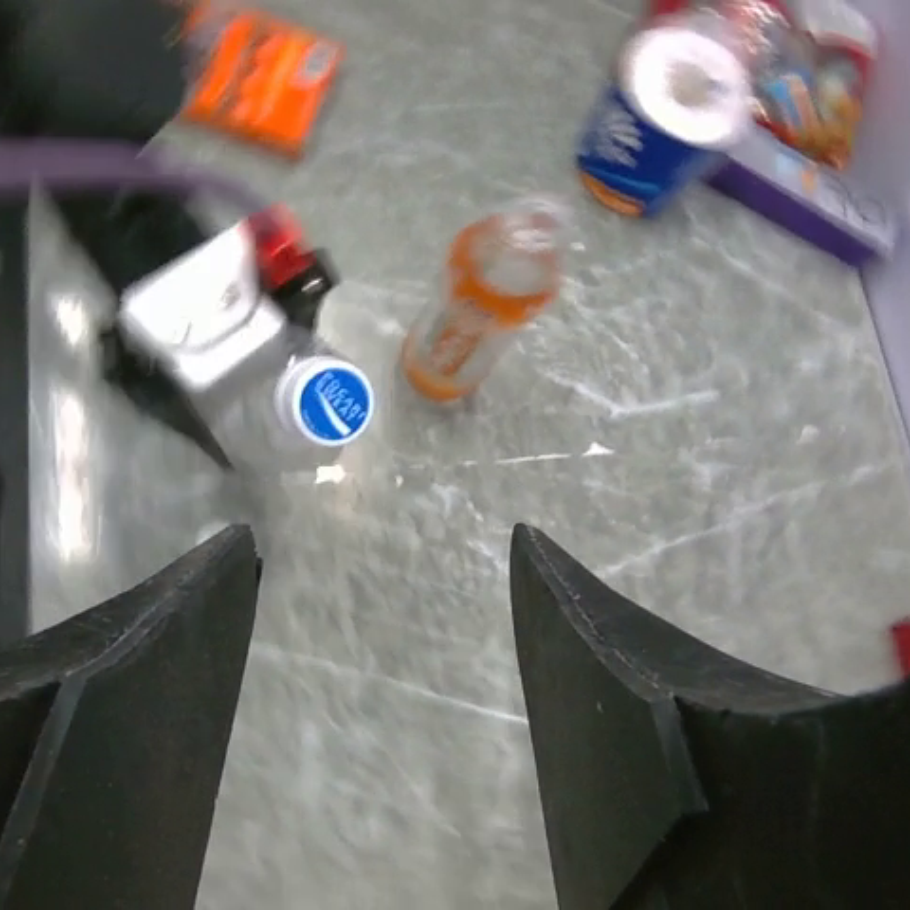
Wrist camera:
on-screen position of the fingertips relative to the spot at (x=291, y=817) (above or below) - above
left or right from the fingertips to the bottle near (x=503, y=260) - right
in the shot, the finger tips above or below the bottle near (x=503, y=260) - below
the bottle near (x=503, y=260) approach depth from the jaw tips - 248 millimeters
